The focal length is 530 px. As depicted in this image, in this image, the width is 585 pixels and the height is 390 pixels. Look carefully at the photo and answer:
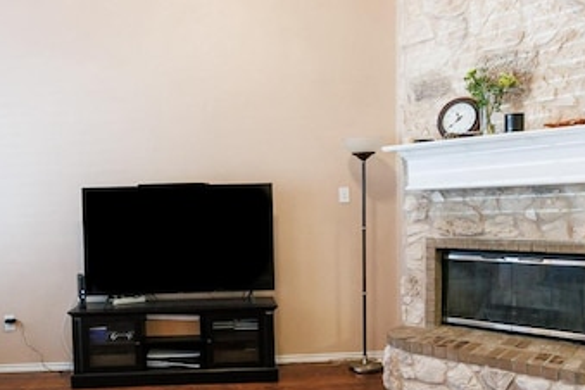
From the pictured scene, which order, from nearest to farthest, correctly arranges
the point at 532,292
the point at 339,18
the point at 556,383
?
the point at 556,383
the point at 532,292
the point at 339,18

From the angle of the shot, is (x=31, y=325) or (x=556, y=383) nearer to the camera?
(x=556, y=383)

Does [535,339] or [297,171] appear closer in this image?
[535,339]

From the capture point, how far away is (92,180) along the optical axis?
3850 millimetres

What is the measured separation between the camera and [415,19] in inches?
153

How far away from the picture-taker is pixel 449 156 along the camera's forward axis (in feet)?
11.6

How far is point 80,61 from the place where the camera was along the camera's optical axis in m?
3.84

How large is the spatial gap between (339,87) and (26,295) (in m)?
2.86

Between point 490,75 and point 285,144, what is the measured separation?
1432 mm

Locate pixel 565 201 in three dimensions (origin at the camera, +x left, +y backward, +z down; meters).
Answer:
(-1.54, -3.33, 0.04)

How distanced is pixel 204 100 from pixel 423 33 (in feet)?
5.25

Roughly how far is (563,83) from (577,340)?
149cm

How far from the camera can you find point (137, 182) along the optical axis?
12.8 feet

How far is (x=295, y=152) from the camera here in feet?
13.5

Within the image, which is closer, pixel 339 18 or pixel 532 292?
pixel 532 292

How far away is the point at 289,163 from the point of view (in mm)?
4112

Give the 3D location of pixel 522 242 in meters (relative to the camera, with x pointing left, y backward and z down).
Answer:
(-1.36, -3.47, 0.30)

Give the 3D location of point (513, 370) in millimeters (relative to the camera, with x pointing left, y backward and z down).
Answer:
(-1174, -3060, 956)

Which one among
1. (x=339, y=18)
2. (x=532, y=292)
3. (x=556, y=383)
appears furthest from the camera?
(x=339, y=18)

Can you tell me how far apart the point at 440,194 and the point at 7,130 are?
10.3 ft

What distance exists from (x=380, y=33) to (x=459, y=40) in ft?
2.33

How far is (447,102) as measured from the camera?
3703 mm

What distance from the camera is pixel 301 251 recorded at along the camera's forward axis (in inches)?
163
